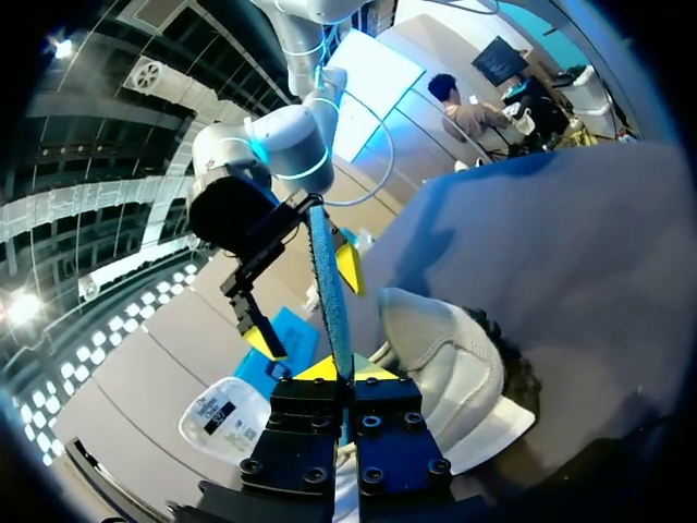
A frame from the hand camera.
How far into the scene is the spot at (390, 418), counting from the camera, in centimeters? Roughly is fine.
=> approx. 6 cm
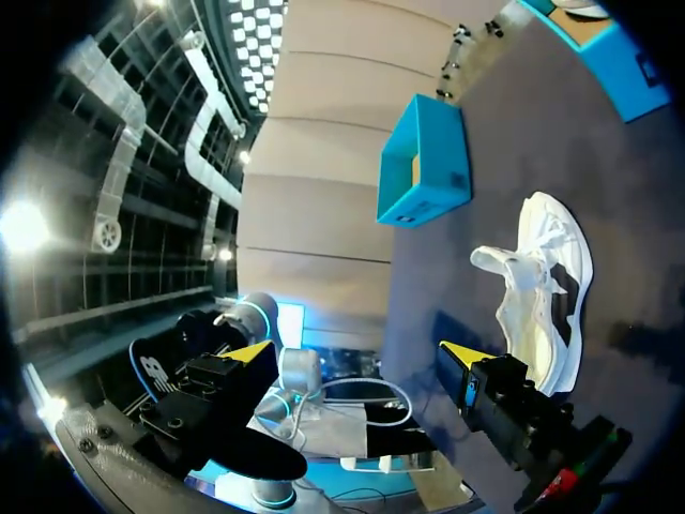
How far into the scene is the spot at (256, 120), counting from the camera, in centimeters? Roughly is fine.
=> approx. 499 cm
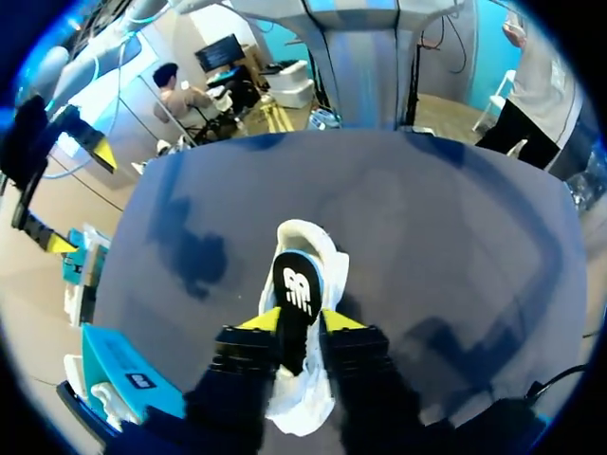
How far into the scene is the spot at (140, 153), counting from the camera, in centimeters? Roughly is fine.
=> approx. 137 cm
